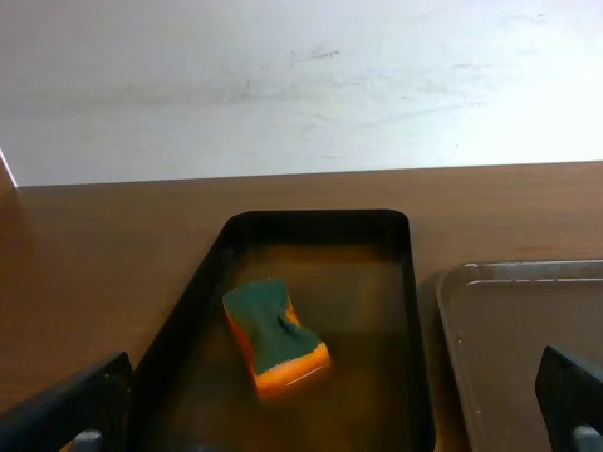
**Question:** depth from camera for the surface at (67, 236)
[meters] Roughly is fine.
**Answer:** The depth is 0.54 m.

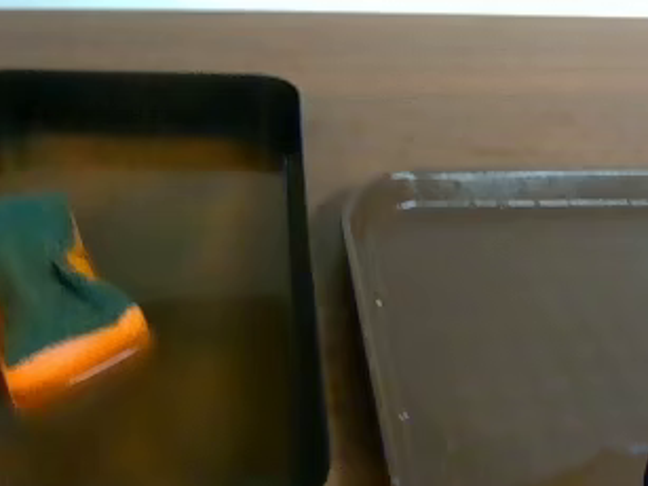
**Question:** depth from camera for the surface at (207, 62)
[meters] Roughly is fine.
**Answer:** The depth is 0.50 m.

